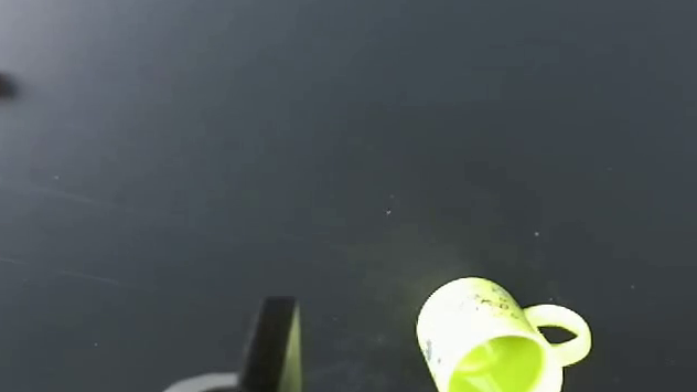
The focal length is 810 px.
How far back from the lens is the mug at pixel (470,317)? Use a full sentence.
The distance between the lens and the mug at pixel (470,317) is 561 millimeters.
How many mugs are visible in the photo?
One
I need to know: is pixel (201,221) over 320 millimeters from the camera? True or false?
True
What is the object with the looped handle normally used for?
Holding drinks
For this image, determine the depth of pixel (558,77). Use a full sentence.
In this image, the depth of pixel (558,77) is roughly 596 millimeters.
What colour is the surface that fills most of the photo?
The surface is dark grey, almost black.
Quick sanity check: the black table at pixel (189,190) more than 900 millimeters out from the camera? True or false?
False
